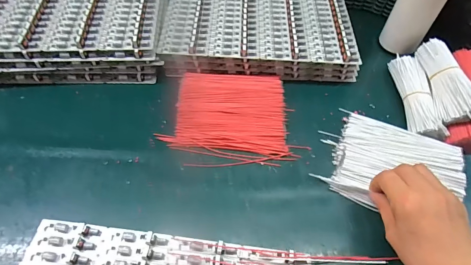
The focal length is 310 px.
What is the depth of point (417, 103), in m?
0.442
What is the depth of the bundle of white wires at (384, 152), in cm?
39.4
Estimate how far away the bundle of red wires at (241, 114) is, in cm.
43.6
